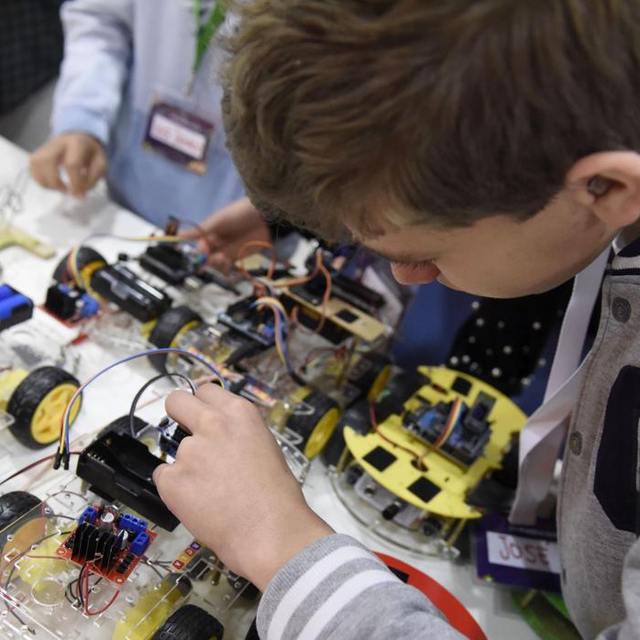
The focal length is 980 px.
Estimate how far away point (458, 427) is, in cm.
71.9
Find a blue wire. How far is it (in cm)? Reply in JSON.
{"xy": [122, 360], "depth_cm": 63.2}
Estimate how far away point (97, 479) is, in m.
0.588
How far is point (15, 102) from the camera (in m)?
1.286
